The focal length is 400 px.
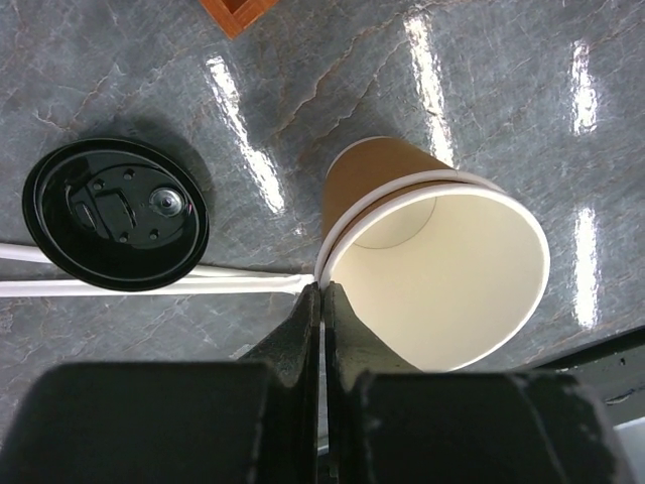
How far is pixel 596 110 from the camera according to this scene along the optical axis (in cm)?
23.1

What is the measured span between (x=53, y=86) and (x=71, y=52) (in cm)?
1.9

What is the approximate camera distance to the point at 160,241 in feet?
0.771

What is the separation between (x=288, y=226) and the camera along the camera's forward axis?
9.68 inches

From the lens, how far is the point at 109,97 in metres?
0.196

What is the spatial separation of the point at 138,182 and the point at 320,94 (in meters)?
0.109

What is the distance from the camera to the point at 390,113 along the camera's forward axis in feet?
0.714

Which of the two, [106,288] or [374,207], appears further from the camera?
[106,288]

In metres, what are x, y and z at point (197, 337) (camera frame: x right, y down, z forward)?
(-0.094, 0.067, 0.283)

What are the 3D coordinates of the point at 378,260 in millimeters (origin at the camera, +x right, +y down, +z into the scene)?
(27, 9, 215)

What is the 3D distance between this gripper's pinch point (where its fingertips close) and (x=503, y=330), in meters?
0.079

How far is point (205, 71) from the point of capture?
0.196 metres

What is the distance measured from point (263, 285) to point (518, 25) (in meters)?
0.206

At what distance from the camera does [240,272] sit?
0.255 m

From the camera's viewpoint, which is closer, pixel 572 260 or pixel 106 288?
pixel 106 288

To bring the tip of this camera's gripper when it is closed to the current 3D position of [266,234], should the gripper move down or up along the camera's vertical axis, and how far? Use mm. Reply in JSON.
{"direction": "up", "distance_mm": 24}

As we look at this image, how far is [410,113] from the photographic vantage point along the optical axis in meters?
0.219

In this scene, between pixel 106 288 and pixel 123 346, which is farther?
pixel 123 346

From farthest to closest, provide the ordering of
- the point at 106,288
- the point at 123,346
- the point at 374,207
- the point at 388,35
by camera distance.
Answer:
the point at 123,346
the point at 106,288
the point at 388,35
the point at 374,207

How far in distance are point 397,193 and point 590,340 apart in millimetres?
306

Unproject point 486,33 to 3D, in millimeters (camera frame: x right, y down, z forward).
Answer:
(82, -108, 202)

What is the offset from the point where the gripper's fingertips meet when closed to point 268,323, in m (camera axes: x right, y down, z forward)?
(-0.041, 0.039, 0.135)

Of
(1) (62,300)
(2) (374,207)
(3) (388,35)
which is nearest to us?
(2) (374,207)

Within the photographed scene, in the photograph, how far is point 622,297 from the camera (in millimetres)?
316

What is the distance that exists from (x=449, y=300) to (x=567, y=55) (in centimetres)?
15.1

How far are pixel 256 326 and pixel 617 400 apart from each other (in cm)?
36.1

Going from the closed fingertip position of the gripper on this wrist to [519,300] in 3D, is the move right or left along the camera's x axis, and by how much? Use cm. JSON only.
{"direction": "right", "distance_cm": 8.1}
